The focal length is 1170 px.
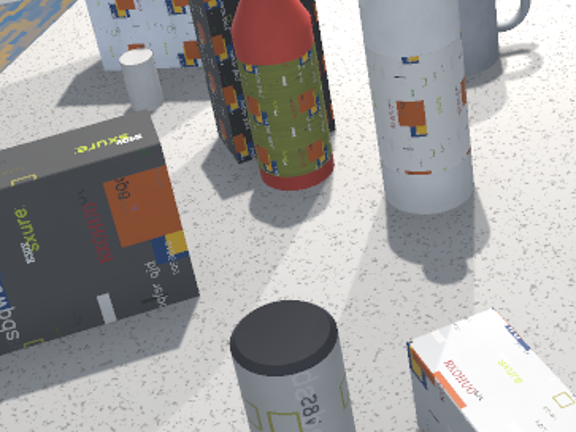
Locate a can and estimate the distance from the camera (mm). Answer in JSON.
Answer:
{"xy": [297, 401], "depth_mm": 698}

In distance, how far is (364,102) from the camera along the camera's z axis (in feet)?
3.76

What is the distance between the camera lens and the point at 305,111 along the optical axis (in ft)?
3.29

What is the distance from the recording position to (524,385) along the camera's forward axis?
70.7cm

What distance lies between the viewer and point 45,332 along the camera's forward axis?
3.022ft

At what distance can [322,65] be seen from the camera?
1.07m

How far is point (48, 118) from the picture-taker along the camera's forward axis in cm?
122.3

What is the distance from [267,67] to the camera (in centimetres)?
97.0

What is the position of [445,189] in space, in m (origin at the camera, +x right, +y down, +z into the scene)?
(0.129, -0.022, 0.972)

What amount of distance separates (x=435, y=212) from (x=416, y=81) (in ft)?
0.41

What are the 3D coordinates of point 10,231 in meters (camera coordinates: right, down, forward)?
(-0.207, 0.011, 0.863)

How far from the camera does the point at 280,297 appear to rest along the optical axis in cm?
92.7

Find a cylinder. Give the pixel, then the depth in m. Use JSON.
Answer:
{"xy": [142, 80], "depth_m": 1.178}

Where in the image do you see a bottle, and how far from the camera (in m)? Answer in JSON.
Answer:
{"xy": [280, 77], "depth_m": 0.975}
